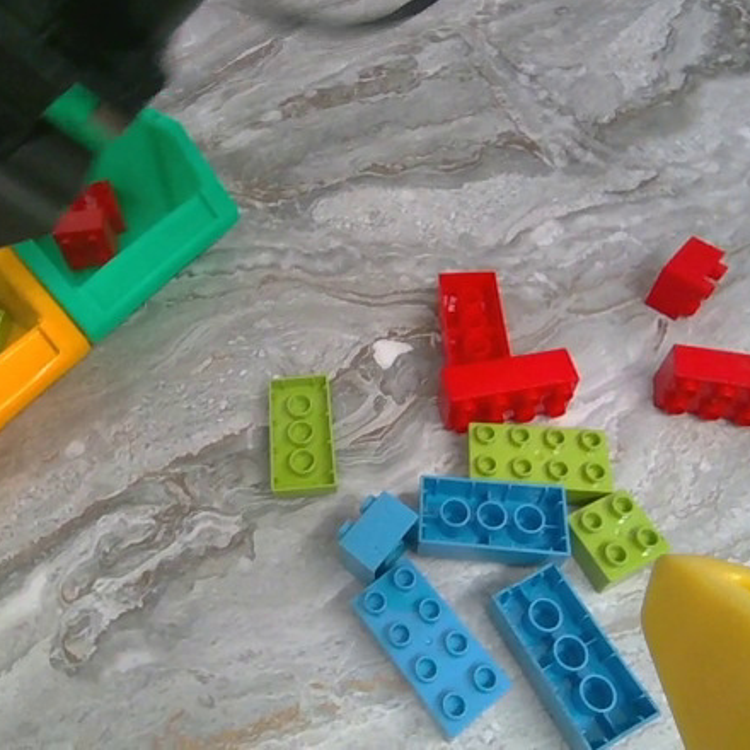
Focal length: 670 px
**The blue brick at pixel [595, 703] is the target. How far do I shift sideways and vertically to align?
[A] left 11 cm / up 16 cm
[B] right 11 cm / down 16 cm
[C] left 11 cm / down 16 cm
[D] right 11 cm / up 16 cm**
B

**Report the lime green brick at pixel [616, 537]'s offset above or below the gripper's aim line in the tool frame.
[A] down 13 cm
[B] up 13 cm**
A

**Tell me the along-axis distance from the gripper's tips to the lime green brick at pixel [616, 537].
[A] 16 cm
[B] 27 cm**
A

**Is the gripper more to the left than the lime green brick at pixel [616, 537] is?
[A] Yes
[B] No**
A

